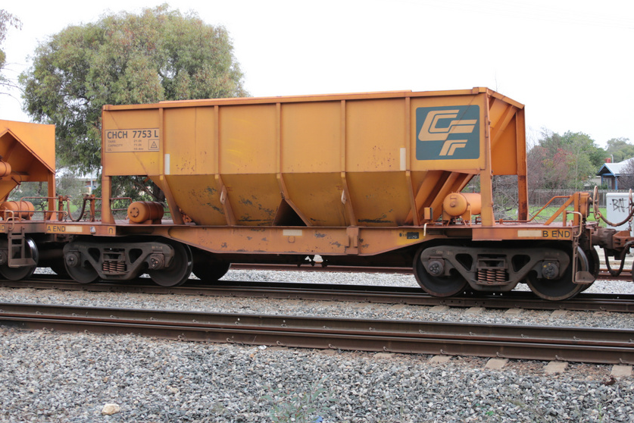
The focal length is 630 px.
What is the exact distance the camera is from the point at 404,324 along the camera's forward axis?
7.98 metres

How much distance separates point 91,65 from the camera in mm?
27218

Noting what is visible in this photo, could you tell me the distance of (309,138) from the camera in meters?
10.6

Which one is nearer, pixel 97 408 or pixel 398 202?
pixel 97 408

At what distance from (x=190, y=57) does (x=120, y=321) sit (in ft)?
70.1

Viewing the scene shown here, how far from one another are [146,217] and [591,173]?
168 feet

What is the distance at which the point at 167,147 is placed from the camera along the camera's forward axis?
11575 millimetres

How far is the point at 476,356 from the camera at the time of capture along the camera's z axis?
6.89 metres

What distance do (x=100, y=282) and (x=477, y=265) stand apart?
730cm

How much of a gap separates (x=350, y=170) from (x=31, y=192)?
34489 mm

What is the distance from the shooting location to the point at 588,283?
9.04 m

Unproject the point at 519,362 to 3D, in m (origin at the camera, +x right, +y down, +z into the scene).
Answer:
(2.19, 1.63, 6.66)

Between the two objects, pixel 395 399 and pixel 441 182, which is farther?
pixel 441 182

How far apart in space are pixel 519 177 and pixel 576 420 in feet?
23.2

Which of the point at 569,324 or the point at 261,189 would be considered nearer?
the point at 569,324

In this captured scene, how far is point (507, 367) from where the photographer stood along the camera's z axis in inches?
257

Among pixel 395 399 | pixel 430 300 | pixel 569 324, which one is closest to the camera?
pixel 395 399

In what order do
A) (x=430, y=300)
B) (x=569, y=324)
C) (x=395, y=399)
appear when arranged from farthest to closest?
(x=430, y=300) > (x=569, y=324) > (x=395, y=399)

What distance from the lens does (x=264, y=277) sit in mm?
13752

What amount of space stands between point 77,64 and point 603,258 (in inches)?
895

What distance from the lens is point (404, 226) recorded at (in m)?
10.4

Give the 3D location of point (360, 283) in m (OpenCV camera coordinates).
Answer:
(0.90, 1.49, 12.88)

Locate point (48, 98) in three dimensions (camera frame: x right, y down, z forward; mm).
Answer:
(-11647, -4910, 28080)
